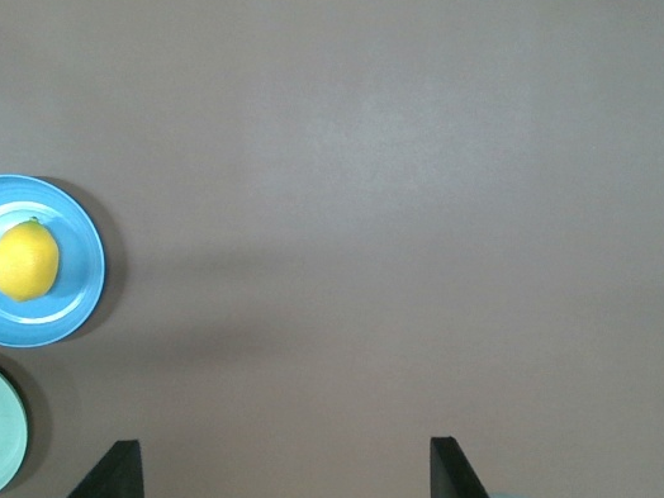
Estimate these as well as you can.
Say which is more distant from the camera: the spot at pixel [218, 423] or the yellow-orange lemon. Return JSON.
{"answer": "spot at pixel [218, 423]"}
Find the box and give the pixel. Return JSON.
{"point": null}
